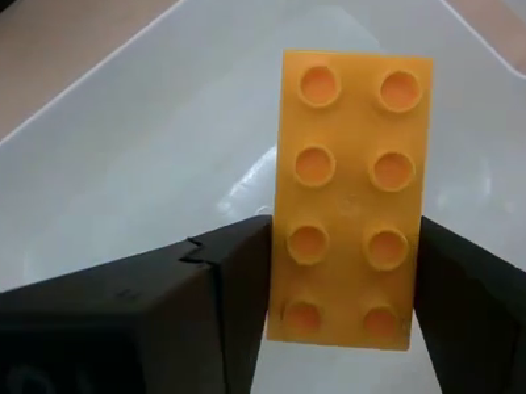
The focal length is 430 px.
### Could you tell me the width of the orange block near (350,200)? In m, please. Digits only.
0.032

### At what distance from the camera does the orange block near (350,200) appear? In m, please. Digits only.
0.094

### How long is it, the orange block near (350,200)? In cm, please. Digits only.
6.5

